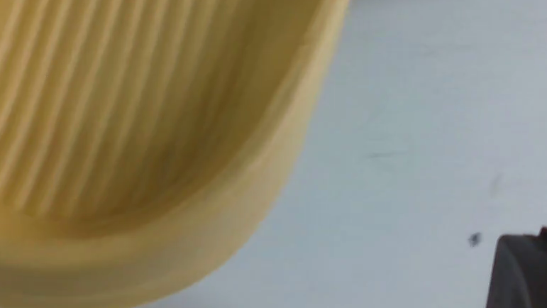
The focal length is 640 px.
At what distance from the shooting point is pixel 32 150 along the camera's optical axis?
121 millimetres

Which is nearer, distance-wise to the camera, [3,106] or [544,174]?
[3,106]

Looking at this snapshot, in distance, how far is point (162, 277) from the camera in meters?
0.113

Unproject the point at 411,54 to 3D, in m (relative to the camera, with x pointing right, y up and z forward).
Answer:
(0.050, 0.036, 0.229)

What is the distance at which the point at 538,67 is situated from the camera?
0.758 ft

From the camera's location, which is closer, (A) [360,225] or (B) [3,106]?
(B) [3,106]

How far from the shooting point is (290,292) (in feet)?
0.711

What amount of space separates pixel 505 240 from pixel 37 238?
0.080m

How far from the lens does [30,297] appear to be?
0.111 metres

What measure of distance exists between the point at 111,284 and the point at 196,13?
5.5 cm

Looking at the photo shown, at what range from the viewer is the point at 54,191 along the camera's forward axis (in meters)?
0.120

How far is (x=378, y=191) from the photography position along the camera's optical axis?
0.730 ft

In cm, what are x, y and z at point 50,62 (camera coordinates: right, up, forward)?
(-4.3, 1.8, 12.5)

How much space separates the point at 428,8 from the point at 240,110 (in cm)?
13.5

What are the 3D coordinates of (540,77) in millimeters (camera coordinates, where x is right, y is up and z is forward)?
(97, 28, 231)

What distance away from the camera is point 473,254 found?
222 mm

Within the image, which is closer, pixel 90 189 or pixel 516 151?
pixel 90 189

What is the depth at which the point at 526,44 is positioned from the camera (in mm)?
232

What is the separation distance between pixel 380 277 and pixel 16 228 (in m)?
0.137

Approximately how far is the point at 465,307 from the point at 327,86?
8.9 cm
